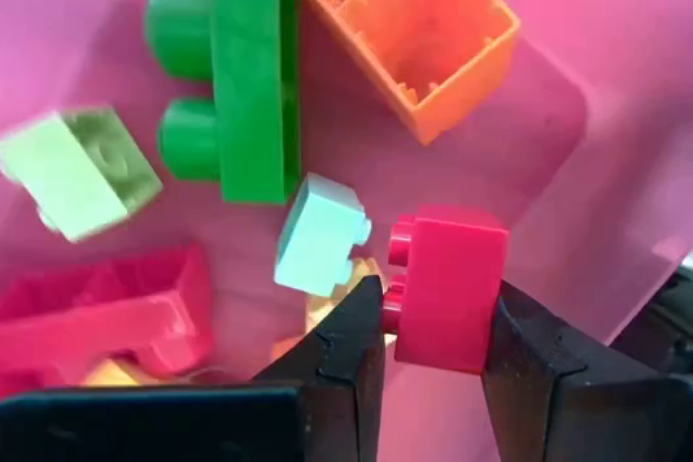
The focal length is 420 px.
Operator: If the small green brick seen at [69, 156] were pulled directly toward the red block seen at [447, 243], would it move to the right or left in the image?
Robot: right
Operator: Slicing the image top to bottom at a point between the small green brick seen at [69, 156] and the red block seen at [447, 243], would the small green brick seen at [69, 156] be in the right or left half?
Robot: left
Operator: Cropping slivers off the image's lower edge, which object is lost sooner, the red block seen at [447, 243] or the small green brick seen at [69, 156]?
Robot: the red block
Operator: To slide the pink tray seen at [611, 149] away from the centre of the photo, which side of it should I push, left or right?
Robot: left
